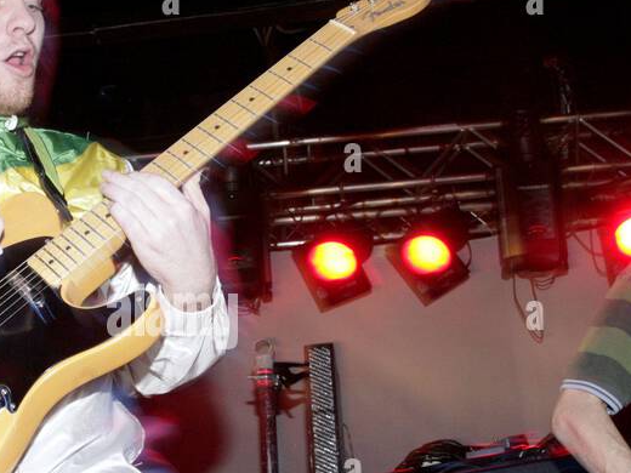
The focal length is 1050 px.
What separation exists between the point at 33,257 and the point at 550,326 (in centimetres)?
599

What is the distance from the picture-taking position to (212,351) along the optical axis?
2.01m

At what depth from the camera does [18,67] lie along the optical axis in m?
2.20

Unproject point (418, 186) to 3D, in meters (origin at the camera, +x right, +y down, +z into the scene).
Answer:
(0.65, -0.31, 7.07)

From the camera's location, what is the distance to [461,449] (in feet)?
15.5

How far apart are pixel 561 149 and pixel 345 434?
7.74 ft

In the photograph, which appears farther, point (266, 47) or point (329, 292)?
point (329, 292)

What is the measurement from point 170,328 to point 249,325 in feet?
18.8

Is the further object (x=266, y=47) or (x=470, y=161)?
(x=470, y=161)

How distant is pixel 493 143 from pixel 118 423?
4908 millimetres

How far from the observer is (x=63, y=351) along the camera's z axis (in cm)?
180

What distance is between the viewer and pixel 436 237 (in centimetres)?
707

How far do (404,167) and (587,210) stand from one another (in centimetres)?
120

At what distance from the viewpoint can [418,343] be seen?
7546 millimetres

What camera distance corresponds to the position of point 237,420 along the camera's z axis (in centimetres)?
737

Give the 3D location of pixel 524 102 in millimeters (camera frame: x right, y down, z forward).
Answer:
(1163, -738, 6294)

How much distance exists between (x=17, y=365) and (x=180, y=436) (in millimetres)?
5735

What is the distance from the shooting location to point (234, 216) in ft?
21.1

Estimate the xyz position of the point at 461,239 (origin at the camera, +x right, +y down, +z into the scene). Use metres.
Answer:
(0.94, 0.03, 7.08)

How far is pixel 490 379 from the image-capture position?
290 inches
